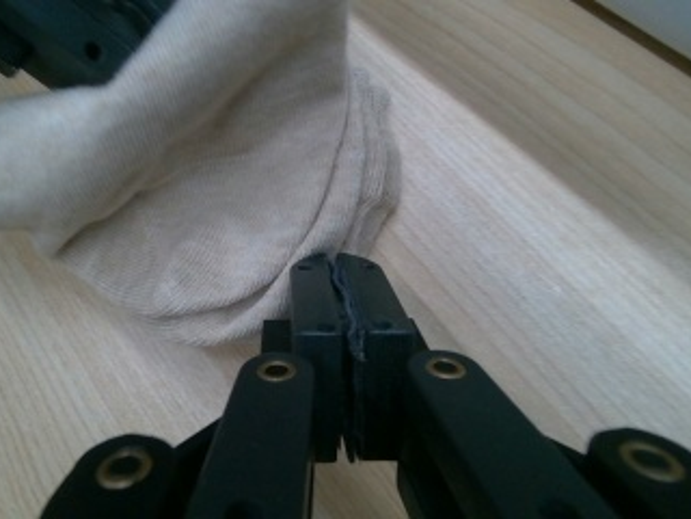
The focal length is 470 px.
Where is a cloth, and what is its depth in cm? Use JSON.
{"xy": [184, 176], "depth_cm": 10.1}
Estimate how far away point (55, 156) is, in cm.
7.8
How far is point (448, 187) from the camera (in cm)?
12.0
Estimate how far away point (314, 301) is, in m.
0.075
